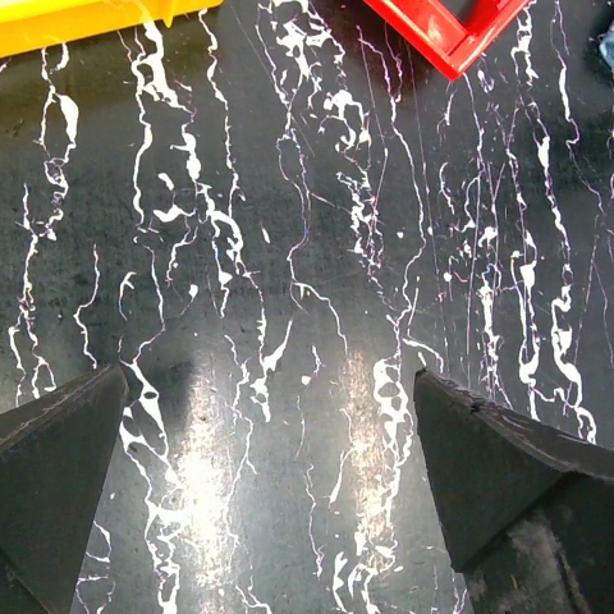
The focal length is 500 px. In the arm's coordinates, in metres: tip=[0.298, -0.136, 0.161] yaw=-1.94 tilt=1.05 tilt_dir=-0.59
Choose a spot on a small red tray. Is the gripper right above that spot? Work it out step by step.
Small red tray: at (450, 44)
Where the gripper would land: (174, 378)
Offset right in the image ≈ 0.174 m
Offset up in the image ≈ 0.229 m
Image right, in the arm's axes = (cos(yaw), sin(yaw)) = (cos(-1.94), sin(-1.94)) = (-0.361, -0.933)
Image up, in the arm's axes = (-sin(yaw), cos(yaw)) = (0.933, -0.361)
Move = offset right · image right + offset up · image up = 0.174 · (-0.361, -0.933) + 0.229 · (0.933, -0.361) = (0.151, -0.245) m
Target = tip + move = (0.298, -0.136) + (0.151, -0.245) = (0.449, -0.381) m
Length of the move = √(0.151² + (-0.245)²) = 0.288 m
Lined up (within 0.02 m)? 0.288 ≥ 0.02, so no
